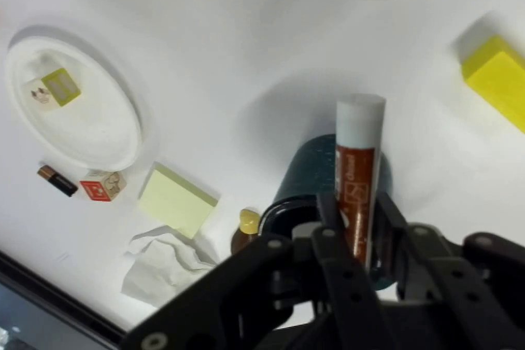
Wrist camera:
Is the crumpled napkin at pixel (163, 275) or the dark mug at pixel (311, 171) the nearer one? dark mug
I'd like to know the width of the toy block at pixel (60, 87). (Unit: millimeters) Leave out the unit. 43
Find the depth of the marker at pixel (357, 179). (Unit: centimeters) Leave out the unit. 14.8
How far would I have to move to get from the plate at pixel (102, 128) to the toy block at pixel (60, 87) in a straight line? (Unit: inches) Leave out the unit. 2.3
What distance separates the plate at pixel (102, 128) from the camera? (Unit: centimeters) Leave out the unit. 40.6
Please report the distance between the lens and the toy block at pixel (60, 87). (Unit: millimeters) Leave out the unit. 365
